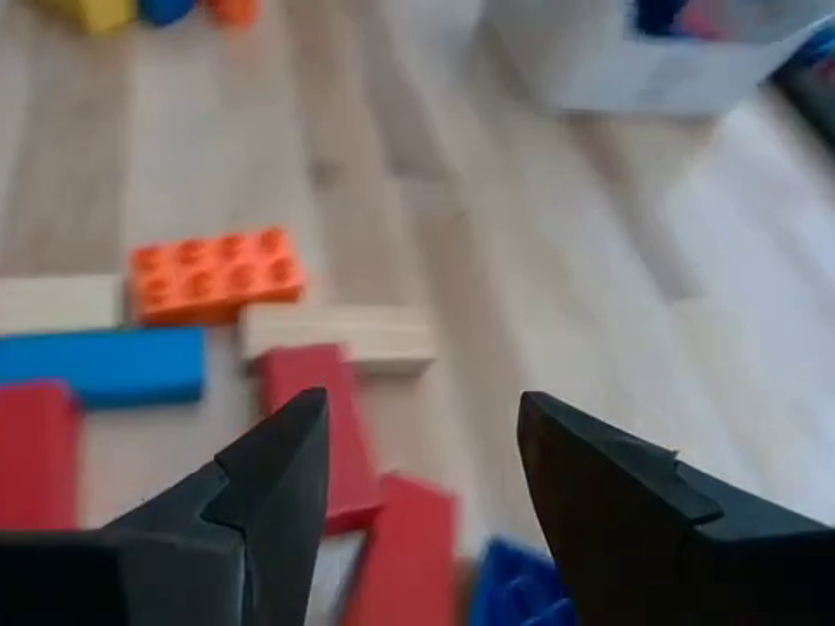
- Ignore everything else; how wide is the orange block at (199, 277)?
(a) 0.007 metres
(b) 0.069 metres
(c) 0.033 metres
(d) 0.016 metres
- c
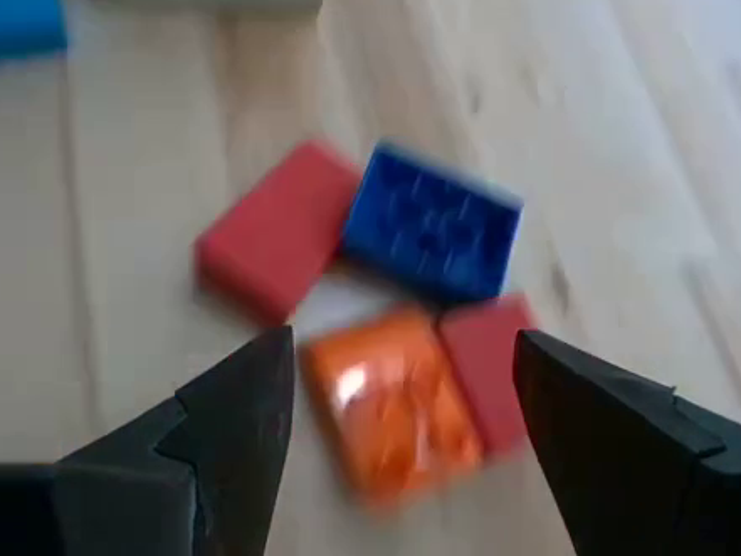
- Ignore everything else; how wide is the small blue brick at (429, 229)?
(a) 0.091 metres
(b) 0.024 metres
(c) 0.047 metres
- c
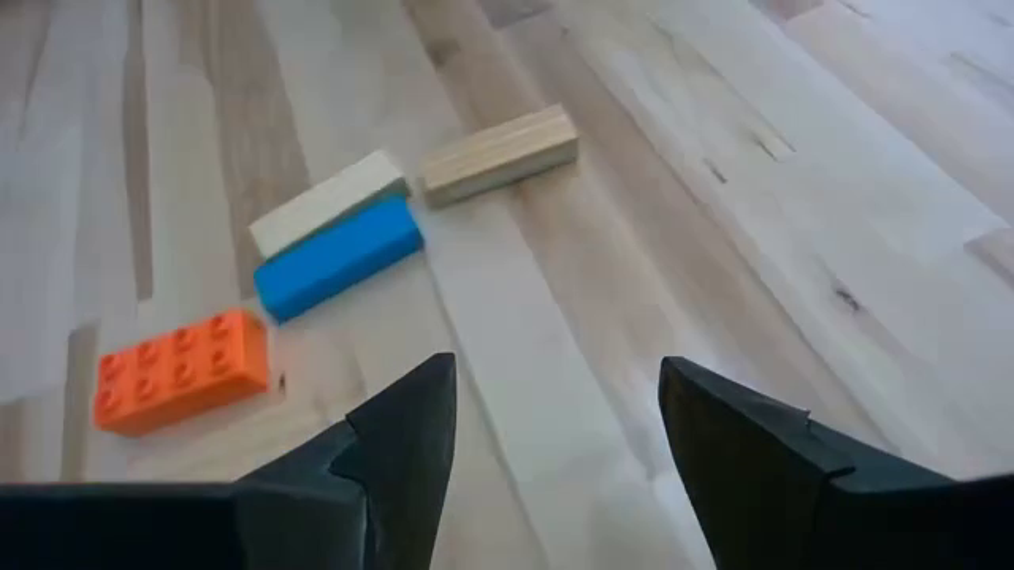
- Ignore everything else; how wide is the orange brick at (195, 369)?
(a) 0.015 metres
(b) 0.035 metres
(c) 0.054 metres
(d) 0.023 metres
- b
